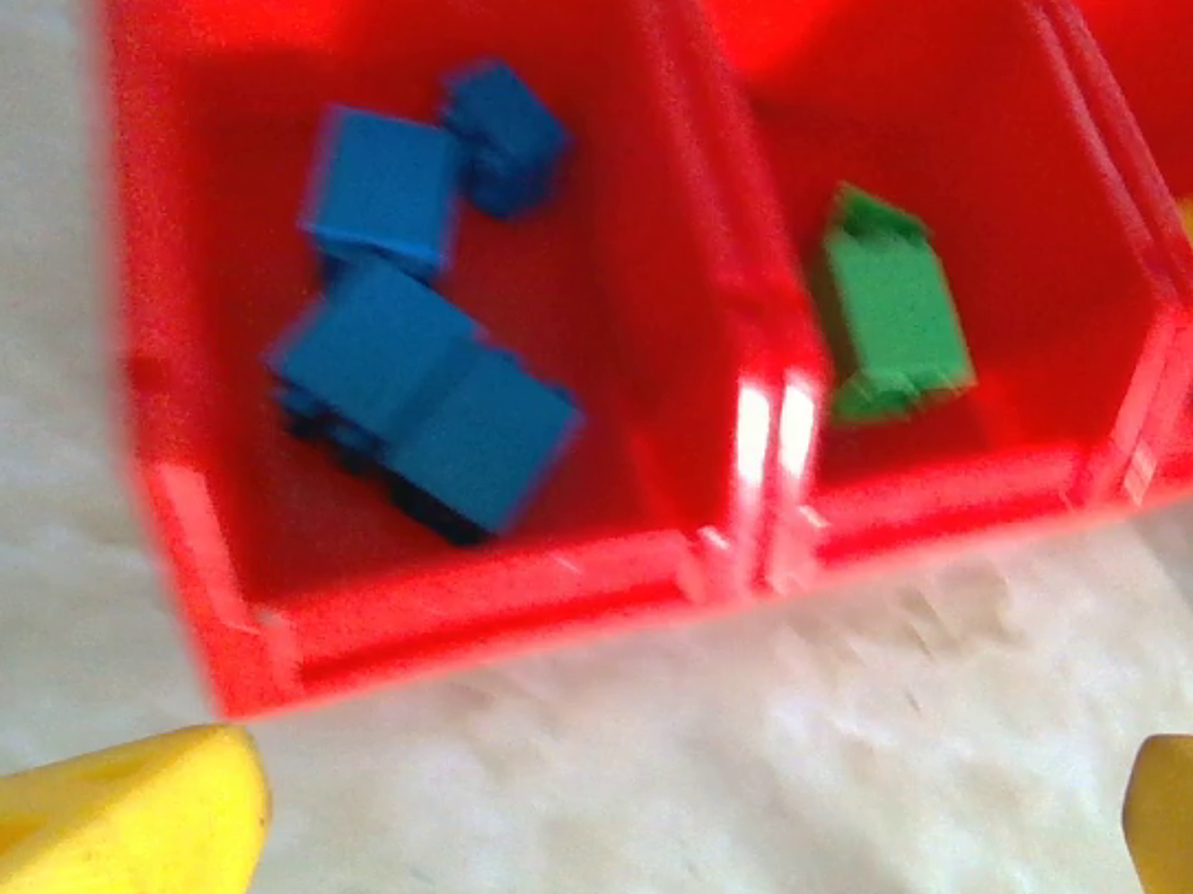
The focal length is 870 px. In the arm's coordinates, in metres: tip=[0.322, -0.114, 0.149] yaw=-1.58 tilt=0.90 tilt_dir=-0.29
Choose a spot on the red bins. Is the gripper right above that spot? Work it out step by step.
Red bins: pixel (442, 563)
Going straight down, the gripper lands at: (514, 797)
Gap right in the image: about -0.025 m
Gap up in the image: about 0.045 m
Image right, in the arm's axes = (cos(yaw), sin(yaw)) = (cos(-1.58), sin(-1.58)) = (-0.009, -1.000)
Image up, in the arm's axes = (-sin(yaw), cos(yaw)) = (1.000, -0.009)
Move = gap right * image right + gap up * image up = -0.025 * (-0.009, -1.000) + 0.045 * (1.000, -0.009) = (0.045, 0.025) m
Target = tip + move = (0.322, -0.114) + (0.045, 0.025) = (0.367, -0.089) m
Length of the move = sqrt(0.045^2 + 0.025^2) = 0.051 m
Lined up (within 0.02 m)? 0.051 >= 0.02, so no
